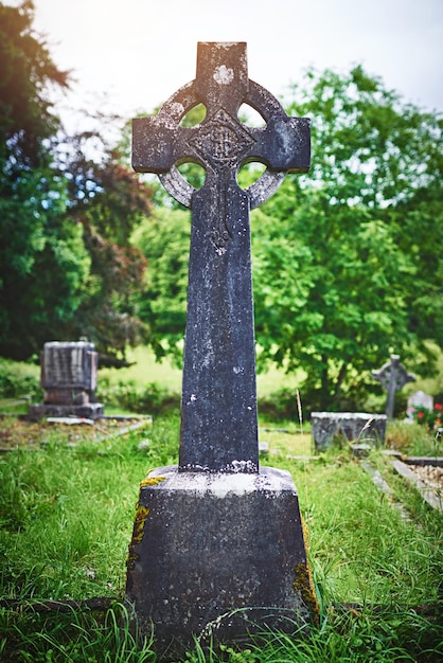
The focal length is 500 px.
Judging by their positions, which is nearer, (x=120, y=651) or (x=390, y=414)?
(x=120, y=651)

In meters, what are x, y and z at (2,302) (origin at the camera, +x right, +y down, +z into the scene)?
(-5.12, -0.68, 11.66)

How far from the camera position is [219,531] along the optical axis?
2424 mm

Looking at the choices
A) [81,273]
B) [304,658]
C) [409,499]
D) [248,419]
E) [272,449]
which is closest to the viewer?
[304,658]

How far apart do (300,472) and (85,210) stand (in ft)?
33.6

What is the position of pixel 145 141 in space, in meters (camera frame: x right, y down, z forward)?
(-0.42, -1.06, 2.77)

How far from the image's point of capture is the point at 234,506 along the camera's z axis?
2438 millimetres

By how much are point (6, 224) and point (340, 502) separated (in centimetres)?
891

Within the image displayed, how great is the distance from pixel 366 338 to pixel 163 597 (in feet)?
31.0

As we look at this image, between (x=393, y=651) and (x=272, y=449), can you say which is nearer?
(x=393, y=651)

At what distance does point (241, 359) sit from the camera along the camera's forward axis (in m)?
2.64

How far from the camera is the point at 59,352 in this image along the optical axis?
10.3 m

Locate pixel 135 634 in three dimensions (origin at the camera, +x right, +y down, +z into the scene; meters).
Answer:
(-0.40, 1.41, 2.31)

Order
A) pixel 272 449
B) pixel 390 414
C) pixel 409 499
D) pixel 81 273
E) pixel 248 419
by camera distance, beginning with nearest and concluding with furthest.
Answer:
pixel 248 419 < pixel 409 499 < pixel 272 449 < pixel 390 414 < pixel 81 273

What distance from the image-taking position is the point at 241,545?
2.41 meters

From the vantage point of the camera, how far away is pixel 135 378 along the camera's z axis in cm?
1605

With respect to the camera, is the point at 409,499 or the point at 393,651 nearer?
the point at 393,651

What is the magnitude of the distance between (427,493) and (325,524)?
1.50 metres

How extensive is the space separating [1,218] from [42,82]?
4791 mm

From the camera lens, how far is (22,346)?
12547 millimetres

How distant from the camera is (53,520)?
3777mm

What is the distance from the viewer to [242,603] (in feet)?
7.77

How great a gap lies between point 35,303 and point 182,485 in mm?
10163
